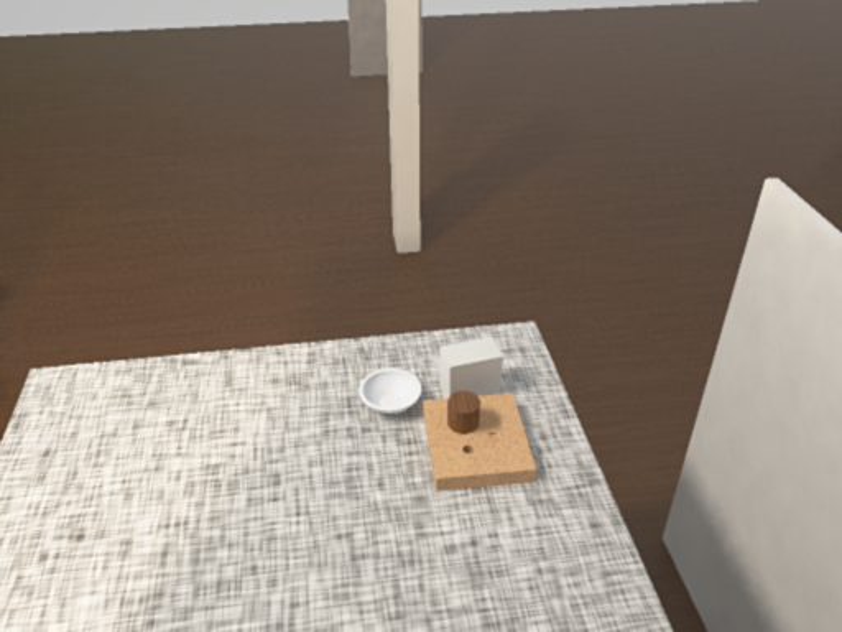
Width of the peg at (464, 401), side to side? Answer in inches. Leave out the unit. 2
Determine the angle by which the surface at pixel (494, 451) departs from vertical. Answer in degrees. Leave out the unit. 89
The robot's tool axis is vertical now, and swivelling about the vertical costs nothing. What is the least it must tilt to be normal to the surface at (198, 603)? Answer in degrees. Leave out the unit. 0
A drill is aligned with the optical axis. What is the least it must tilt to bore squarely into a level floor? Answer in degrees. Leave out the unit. 54
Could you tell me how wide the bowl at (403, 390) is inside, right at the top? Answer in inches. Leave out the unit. 3
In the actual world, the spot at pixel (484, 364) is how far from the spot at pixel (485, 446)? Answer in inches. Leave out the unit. 5
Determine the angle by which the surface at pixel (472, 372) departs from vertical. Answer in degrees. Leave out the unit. 0
